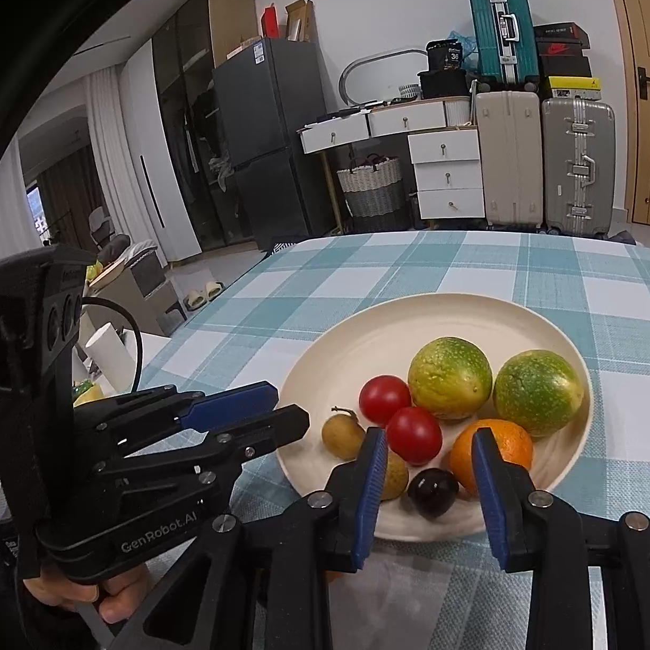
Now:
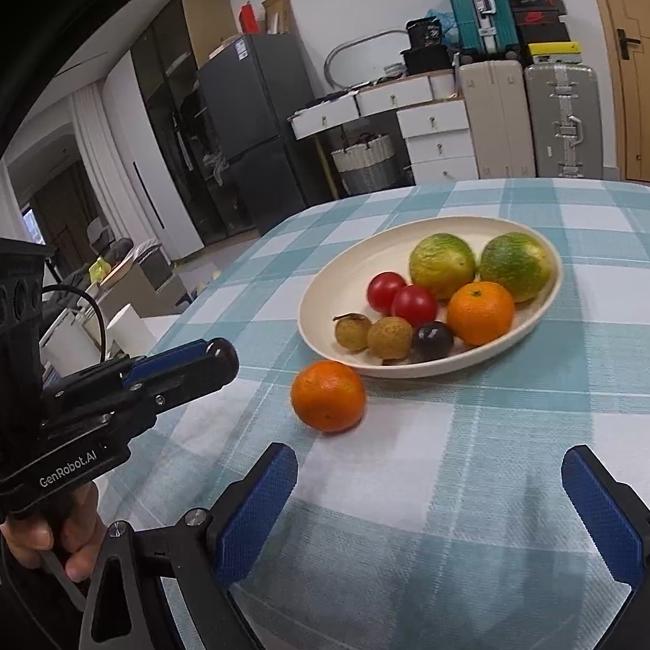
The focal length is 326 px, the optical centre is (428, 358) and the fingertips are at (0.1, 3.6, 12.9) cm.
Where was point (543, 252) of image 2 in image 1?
[575, 384]
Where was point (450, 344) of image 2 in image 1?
[453, 494]
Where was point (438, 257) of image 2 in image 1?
[447, 379]
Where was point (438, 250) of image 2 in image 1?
[447, 369]
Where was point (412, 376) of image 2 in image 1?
[406, 539]
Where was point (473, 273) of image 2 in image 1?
[487, 397]
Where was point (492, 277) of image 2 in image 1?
[511, 414]
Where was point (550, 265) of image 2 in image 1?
[581, 399]
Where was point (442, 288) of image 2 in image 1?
[448, 412]
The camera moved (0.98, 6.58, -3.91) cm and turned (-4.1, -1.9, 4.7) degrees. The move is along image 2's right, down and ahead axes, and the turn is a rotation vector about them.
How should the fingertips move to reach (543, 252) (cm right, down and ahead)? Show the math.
In image 1: (575, 384)
Lens distortion: too large to triangulate
Depth by eye ≈ 19.5 cm
Right of the camera ≈ 7.5 cm
Down from the camera ≈ -6.9 cm
From the fingertips = (right, down, depth) − fingertips = (7.5, -6.9, 19.5) − (0.1, 3.6, 12.9) = (7.4, -10.5, 6.6) cm
Between the fingers? no
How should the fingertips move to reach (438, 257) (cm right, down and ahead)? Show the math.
In image 1: (447, 379)
Lens distortion: small
With the camera's turn undone = (447, 379) rotated by (4.1, 1.9, -4.7) degrees = (459, 354)
Disparity in y = 354 − 257 = 97 px
Pixels from centre = 354 − 358 = -4 px
Depth = (focal length × move down − pixels from centre × move ahead) ÷ disparity = (326 × 6.58 − (-4) × (-3.91)) ÷ 97 = (2145.08 − 15.64) ÷ 97 = 2129.44 ÷ 97 = 22.0 cm
Right of the camera ≈ 0.7 cm
Down from the camera ≈ -7.1 cm
From the fingertips = (right, down, depth) − fingertips = (0.7, -7.1, 22.0) − (0.1, 3.6, 12.9) = (0.6, -10.7, 9.1) cm
Between the fingers? no
